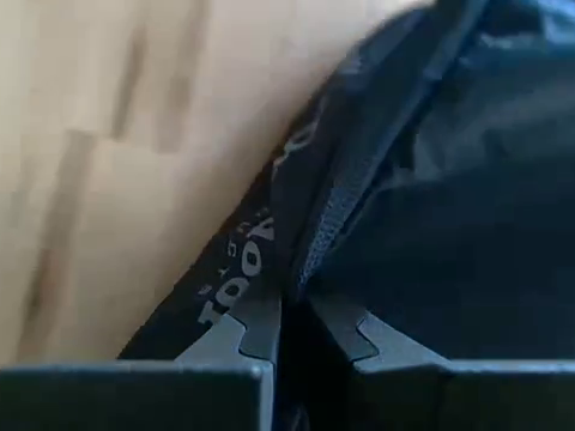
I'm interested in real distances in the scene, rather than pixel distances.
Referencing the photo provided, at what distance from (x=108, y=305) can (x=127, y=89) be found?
0.09 metres

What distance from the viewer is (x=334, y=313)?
76 millimetres

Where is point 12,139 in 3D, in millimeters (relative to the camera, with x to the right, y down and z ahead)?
(-98, -27, 129)

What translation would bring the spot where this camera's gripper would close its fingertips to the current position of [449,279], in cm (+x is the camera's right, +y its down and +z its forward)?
(5.2, 0.2, 2.1)

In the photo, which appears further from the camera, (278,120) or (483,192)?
(278,120)

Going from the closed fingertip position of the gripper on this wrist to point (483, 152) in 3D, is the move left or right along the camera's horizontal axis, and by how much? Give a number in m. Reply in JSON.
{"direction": "right", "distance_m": 0.062}

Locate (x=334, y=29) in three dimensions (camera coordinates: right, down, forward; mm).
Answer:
(23, -93, 196)

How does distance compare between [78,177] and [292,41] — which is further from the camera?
[292,41]

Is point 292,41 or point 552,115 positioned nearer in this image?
point 552,115

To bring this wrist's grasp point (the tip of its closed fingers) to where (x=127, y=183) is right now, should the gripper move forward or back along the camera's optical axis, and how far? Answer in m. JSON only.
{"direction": "forward", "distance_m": 0.039}

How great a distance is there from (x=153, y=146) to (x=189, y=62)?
39 mm

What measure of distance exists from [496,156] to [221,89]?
10.9 cm

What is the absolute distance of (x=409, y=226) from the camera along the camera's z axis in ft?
0.42

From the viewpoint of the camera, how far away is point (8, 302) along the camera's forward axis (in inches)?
5.06

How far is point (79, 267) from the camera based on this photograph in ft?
0.46

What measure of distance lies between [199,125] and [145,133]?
0.076ft

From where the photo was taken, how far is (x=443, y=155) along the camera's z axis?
12.8 centimetres

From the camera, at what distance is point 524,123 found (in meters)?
0.13

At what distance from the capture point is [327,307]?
78 mm

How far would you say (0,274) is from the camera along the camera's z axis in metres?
0.13

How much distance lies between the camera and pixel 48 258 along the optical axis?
0.442 ft

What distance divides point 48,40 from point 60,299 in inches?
3.79

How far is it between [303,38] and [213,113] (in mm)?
60

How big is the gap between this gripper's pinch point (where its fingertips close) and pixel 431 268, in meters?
0.05

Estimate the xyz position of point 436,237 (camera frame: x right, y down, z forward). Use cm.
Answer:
(4.7, 0.7, 12.9)
